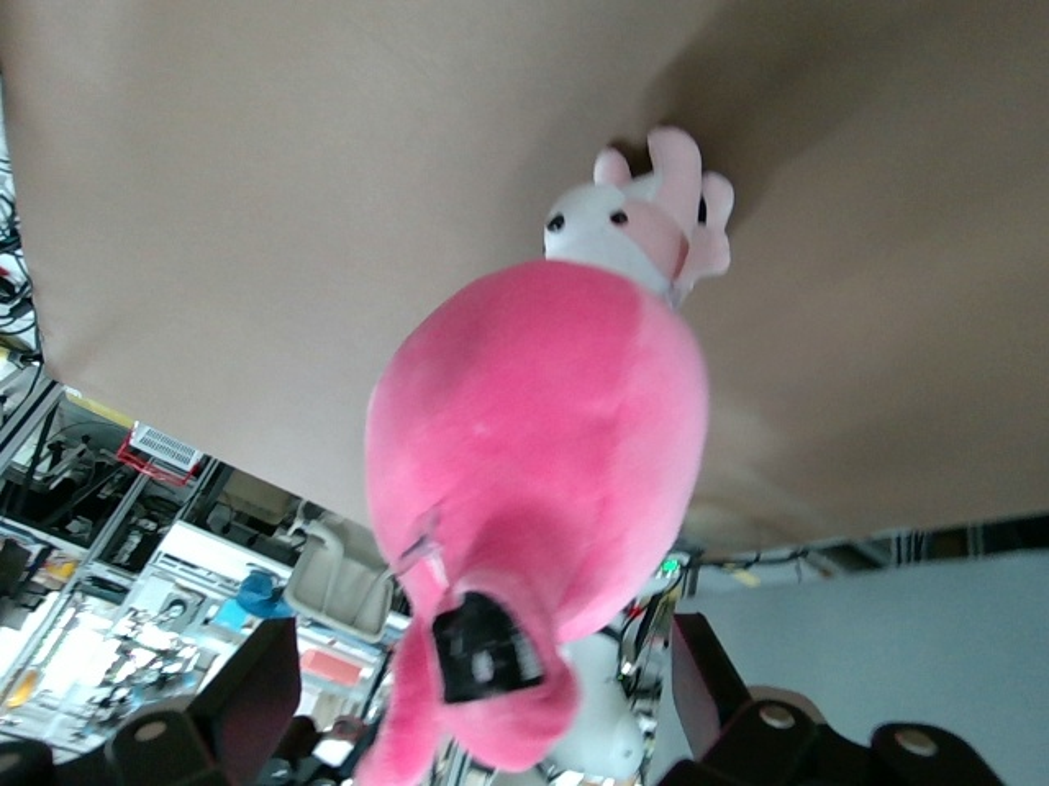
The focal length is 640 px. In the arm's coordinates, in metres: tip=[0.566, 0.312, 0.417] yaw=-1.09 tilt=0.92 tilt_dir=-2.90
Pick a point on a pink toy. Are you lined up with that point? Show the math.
Pink toy: at (476, 495)
Spot straight below the gripper: above the picture
Gap right in the picture ≈ -0.028 m
Gap up in the picture ≈ -0.070 m
Picture right, in the arm's axes = (cos(yaw), sin(yaw)) = (cos(-1.09), sin(-1.09)) = (0.462, -0.887)
Picture up, in the arm's axes = (-sin(yaw), cos(yaw)) = (0.887, 0.462)
Move = gap right × picture right + gap up × picture up = -0.028 × (0.462, -0.887) + (-0.070) × (0.887, 0.462) = (-0.075, -0.008) m
Goal = tip + move = (0.566, 0.312) + (-0.075, -0.008) = (0.491, 0.304) m
Distance to move = √((-0.075)² + (-0.008)²) = 0.075 m
Lined up (within 0.02 m)? 0.075 ≥ 0.02, so no
